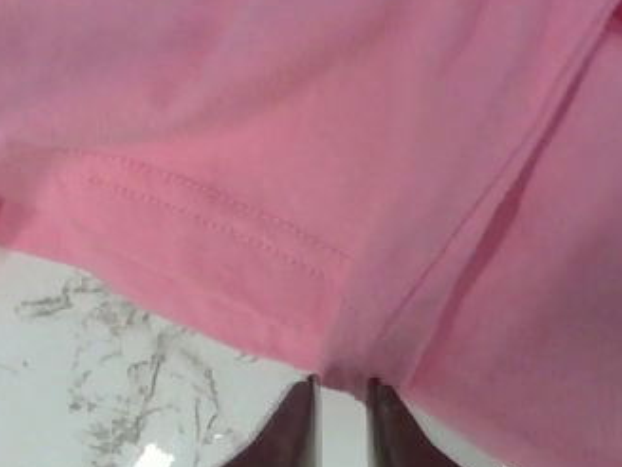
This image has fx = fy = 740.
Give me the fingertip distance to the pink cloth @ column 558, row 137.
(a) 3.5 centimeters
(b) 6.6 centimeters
b
